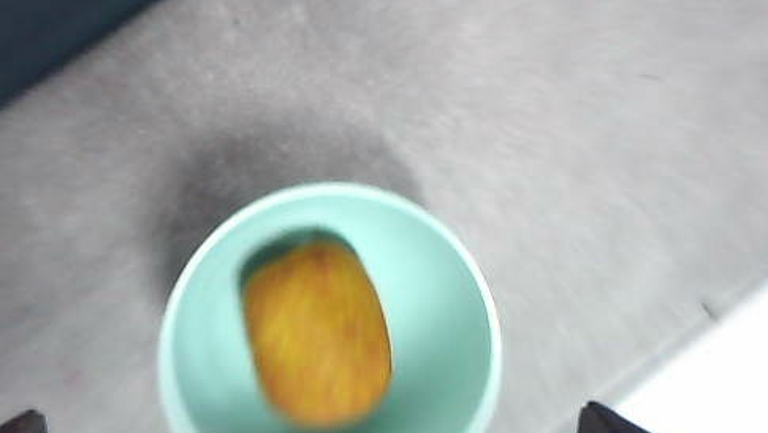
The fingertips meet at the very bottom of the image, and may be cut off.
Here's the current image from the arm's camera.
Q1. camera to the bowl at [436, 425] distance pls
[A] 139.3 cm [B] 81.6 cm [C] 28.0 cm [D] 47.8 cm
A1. C

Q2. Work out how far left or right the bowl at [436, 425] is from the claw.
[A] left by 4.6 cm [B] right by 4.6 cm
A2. B

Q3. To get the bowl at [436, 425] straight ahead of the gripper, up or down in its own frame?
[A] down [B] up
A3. A

